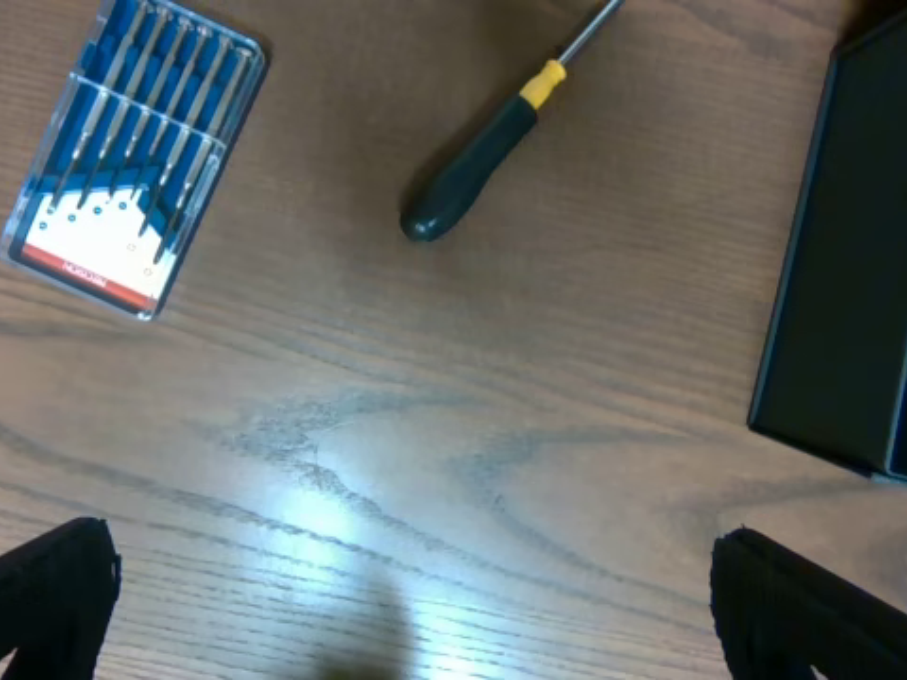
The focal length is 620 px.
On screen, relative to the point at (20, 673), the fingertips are higher.
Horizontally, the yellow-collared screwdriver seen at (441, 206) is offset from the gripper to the right.
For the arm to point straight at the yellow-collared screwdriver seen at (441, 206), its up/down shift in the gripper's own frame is 0.3 inches up.
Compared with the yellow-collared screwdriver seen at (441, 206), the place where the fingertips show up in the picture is lower.
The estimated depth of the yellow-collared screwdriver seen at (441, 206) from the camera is 10.4 inches.
